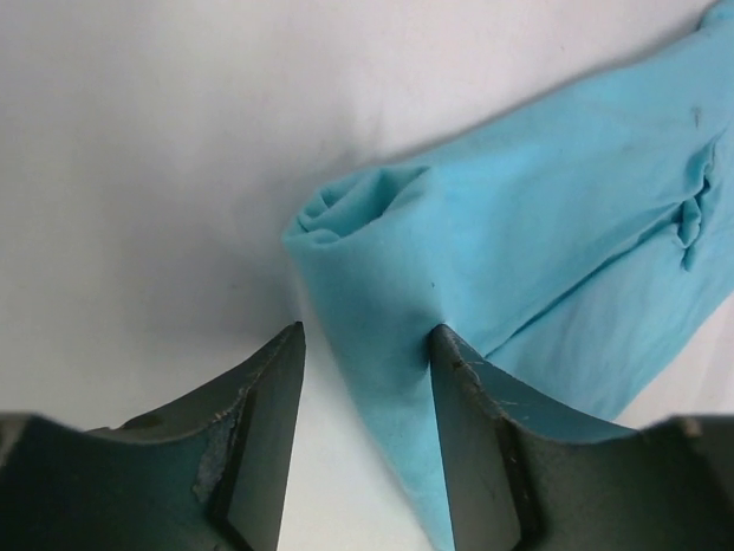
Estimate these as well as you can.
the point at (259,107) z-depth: 12.7cm
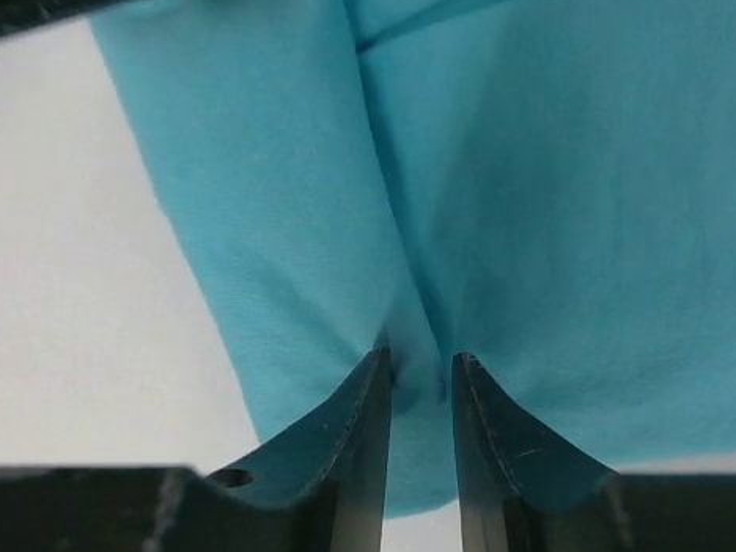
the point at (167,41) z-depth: 15.7cm
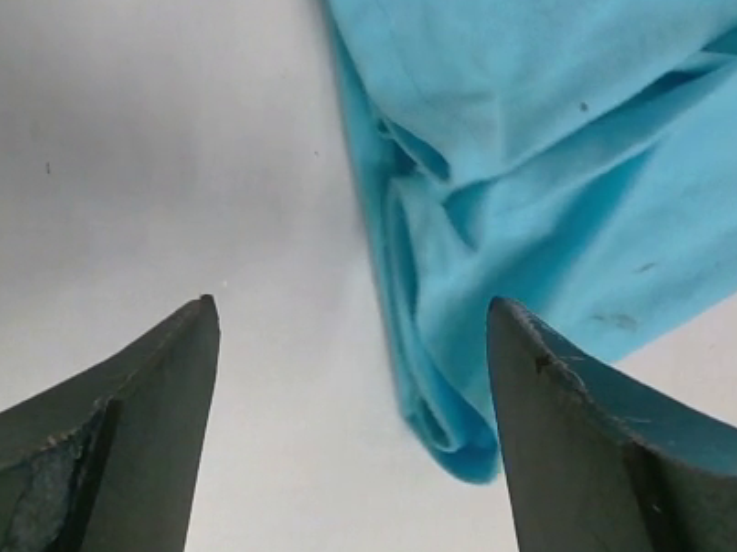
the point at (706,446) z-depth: 7.5cm
